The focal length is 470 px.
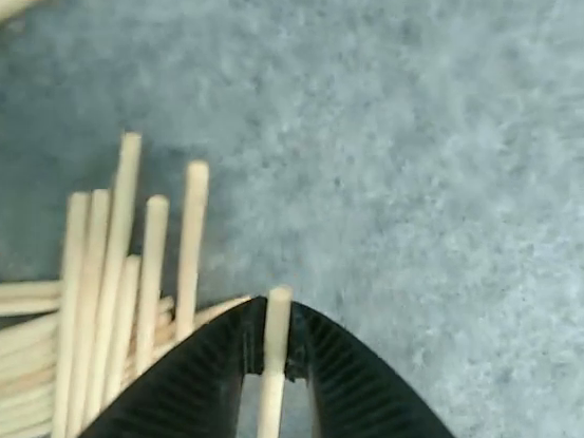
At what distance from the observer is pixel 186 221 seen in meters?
0.148

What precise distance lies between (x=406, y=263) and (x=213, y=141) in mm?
72

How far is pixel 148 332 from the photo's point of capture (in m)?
0.164

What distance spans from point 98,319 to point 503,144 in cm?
13.9

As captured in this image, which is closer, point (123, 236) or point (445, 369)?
point (123, 236)

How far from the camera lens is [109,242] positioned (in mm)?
150

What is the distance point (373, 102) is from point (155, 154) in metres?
0.064

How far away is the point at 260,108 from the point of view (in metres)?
0.131

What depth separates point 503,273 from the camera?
0.153 meters

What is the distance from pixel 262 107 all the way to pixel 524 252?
94 millimetres

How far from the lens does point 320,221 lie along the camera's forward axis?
0.484 ft

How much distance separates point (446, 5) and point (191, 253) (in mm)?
101

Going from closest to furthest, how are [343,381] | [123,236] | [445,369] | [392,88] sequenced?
[343,381] < [392,88] < [123,236] < [445,369]

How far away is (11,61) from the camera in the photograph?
0.129 m

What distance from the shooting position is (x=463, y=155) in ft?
0.446

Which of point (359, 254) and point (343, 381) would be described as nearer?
point (343, 381)

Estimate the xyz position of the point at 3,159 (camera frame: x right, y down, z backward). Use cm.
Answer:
(-8.4, -1.7, -14.3)

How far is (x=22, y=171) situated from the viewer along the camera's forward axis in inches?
5.67

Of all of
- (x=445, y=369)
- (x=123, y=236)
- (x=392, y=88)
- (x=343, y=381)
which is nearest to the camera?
(x=343, y=381)

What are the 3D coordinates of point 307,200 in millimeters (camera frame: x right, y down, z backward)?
(5, -6, -144)

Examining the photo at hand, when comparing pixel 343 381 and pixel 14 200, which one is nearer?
pixel 343 381

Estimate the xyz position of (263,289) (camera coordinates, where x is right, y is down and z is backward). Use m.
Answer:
(-0.010, 0.024, -0.160)

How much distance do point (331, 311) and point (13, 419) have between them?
130 mm
